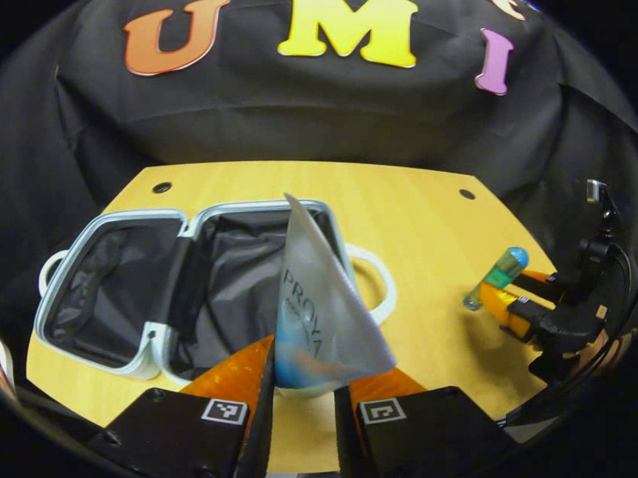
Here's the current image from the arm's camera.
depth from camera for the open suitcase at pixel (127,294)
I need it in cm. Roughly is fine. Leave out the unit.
24
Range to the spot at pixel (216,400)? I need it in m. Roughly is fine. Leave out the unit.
0.06
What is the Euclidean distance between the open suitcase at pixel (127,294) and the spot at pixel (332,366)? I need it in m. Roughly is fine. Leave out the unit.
0.30
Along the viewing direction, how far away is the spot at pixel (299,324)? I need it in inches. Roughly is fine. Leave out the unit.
4
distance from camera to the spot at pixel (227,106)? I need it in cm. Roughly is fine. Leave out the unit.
49
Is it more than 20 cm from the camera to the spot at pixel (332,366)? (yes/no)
no
